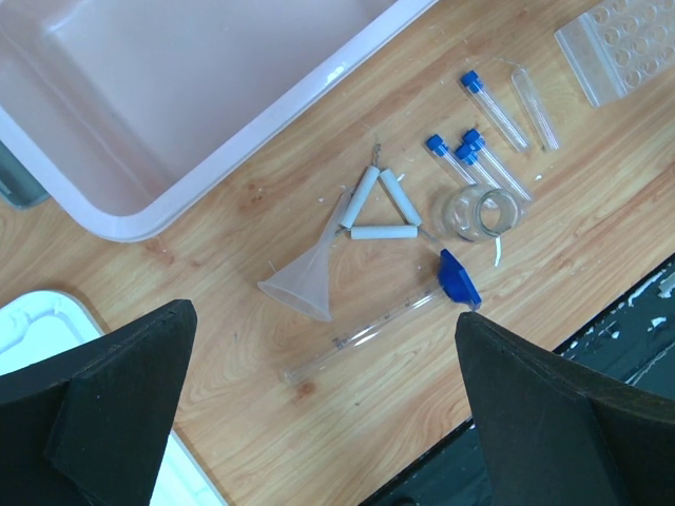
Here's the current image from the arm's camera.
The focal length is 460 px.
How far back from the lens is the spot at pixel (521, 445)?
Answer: 98 millimeters
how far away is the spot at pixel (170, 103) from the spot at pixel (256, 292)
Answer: 166 millimeters
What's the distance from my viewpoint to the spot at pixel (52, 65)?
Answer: 332 millimeters
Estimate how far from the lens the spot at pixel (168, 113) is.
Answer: 357 millimeters
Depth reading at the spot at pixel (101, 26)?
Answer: 346 millimeters
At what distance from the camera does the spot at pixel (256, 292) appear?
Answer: 379 millimeters
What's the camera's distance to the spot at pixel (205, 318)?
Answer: 374 millimeters
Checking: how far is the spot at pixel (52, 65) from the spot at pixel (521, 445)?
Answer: 389 millimeters
